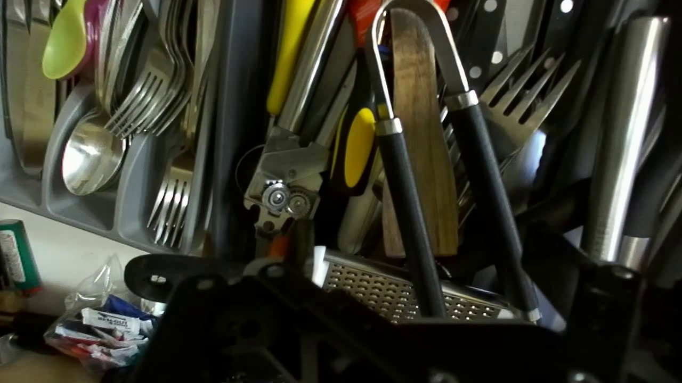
Query: Does the camera see the metal grater at pixel (368, 287) from a shorter distance than the gray tray at pixel (80, 213)? Return JSON.
Result: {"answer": true}
Query: What's the depth of the spot at (234, 24) in this frame, in millimetres? Return JSON.
Result: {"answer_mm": 243}
Query: For the log: distance between the gray tray at pixel (80, 213) and the metal grater at pixel (368, 287), in millimetres? Return JSON.
Result: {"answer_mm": 241}
Query: If you stretched a string from the spot at (214, 152) straight to the spot at (32, 102), how long would it be, in millimetres? Return JSON.
Result: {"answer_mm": 168}
